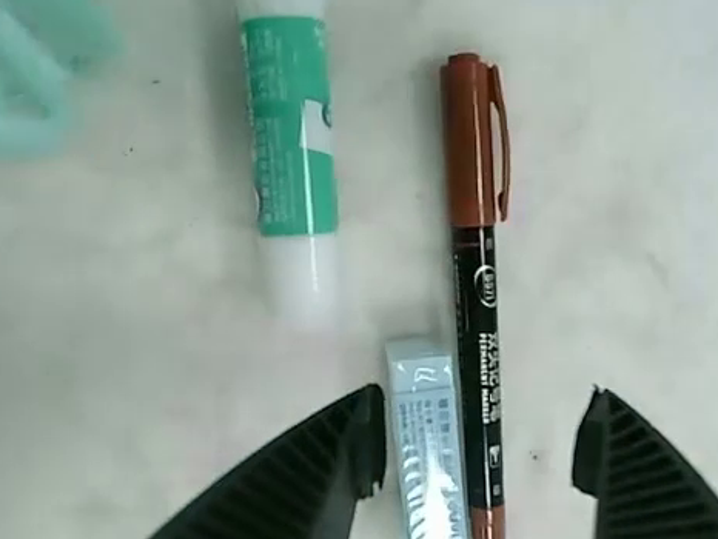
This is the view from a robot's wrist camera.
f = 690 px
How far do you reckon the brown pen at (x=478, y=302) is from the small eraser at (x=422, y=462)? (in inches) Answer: ~1.7 in
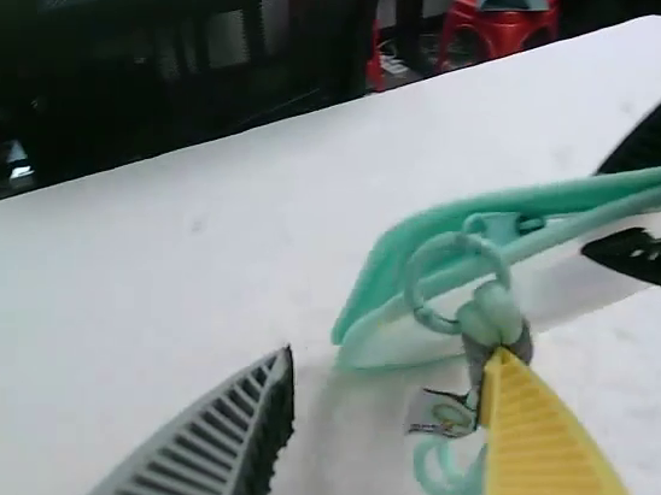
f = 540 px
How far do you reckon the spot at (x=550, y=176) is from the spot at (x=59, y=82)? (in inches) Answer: ~19.2 in
